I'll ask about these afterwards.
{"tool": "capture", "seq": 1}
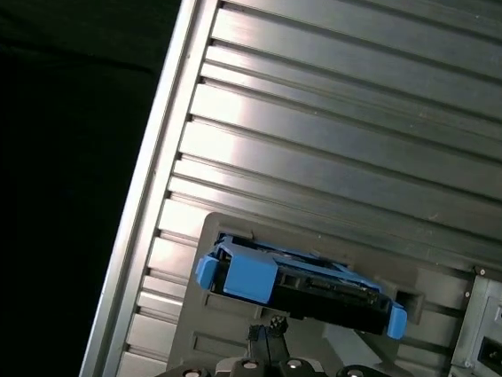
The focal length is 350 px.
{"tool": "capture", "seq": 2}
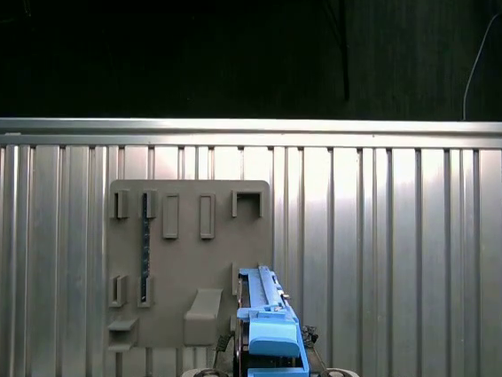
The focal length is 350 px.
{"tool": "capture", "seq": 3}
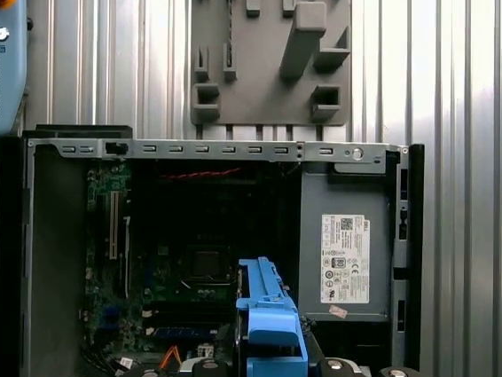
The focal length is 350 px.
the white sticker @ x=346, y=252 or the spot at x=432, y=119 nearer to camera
The white sticker @ x=346, y=252 is closer.
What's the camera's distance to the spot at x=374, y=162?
Maybe 29.7cm.
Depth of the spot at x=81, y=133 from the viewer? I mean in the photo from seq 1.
110.1cm from the camera.
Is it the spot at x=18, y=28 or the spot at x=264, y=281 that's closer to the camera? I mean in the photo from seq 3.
The nearer one is the spot at x=264, y=281.
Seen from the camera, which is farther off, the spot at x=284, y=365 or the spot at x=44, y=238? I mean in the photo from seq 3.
It would be the spot at x=44, y=238.
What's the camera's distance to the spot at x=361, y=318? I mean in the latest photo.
I'd say 30.3cm.
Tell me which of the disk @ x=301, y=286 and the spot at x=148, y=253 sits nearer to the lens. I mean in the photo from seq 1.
Looks like the disk @ x=301, y=286.
